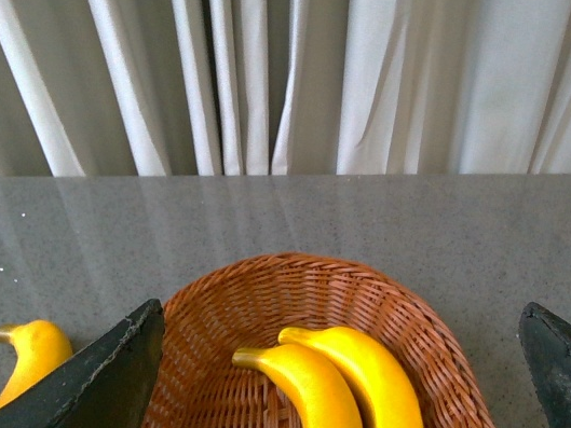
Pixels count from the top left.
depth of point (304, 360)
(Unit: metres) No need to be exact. ~0.30 metres
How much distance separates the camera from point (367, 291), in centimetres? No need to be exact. ~35 centimetres
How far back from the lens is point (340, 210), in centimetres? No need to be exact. ~56 centimetres
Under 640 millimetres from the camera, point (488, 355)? yes
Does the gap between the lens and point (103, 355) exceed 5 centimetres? yes
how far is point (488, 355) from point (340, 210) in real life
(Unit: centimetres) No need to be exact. ~26 centimetres
